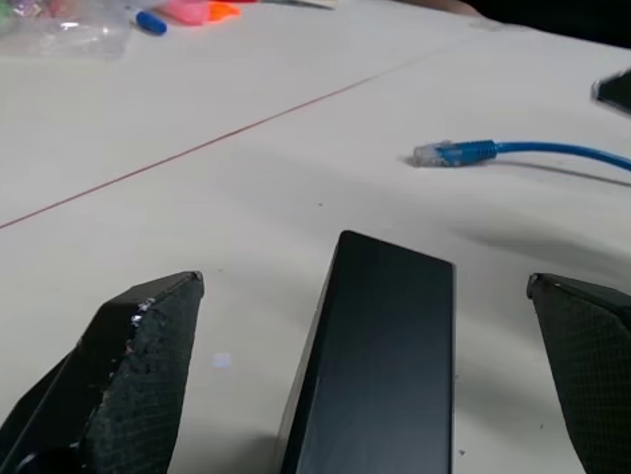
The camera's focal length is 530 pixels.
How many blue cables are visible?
Just one
does the camera sit more than 4 inches from the spot at pixel <357, 453>
no
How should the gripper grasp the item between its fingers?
Close gently on its long sides
Looking at this photo, what's the depth of the spot at pixel <508, 229>?
8.2 inches
Say which is more distant from the camera: the spot at pixel <388, 90> or the point at <368, 421>.
the spot at pixel <388, 90>
Of the spot at pixel <506, 205> and the spot at pixel <370, 303>, which one is farther from the camera?
the spot at pixel <506, 205>
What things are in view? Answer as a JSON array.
["black-topped rectangular box", "blue network cable", "white table", "red line on the table", "black gripper fingers", "clear plastic bag", "blue cap-like object", "pink and orange objects"]
